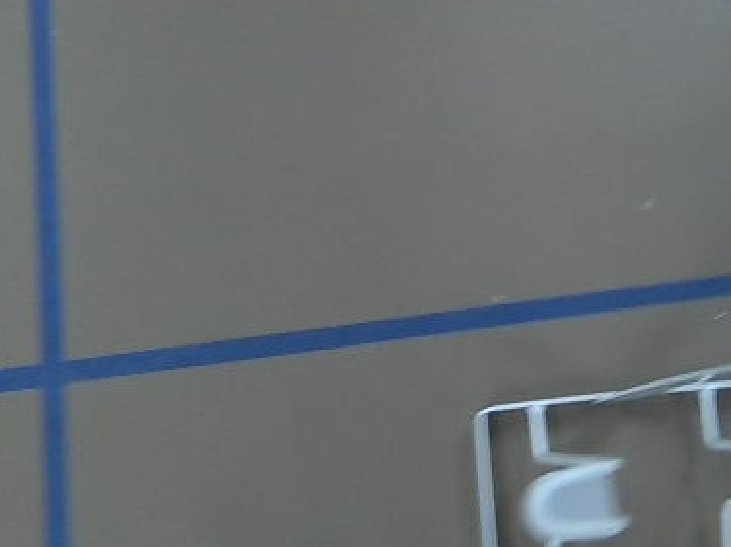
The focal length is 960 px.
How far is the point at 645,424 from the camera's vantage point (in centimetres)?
43.9

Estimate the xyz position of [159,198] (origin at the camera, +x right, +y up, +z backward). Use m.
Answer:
(-0.094, 0.035, -0.453)

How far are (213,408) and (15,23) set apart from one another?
0.673 ft

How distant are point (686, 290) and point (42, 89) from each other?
12.60 inches

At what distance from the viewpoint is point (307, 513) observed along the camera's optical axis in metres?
0.43

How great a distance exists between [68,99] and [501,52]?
20.8cm

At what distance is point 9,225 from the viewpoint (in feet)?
1.47

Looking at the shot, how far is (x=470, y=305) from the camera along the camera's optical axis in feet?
1.47

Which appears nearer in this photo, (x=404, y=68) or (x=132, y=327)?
(x=132, y=327)

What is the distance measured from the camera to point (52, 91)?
0.46 meters

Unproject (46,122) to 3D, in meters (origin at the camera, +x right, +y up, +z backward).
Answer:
(-0.146, 0.070, -0.457)

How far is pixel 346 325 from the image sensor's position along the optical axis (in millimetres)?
444

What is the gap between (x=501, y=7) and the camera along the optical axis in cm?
47.9

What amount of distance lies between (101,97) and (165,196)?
0.06 meters

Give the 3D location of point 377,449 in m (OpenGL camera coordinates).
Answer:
(0.006, -0.079, -0.433)

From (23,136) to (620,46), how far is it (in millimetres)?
292

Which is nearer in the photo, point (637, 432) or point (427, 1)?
point (637, 432)

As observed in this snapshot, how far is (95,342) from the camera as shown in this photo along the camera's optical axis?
439 mm

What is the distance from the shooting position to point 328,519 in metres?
0.43

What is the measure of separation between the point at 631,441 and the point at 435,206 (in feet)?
0.47
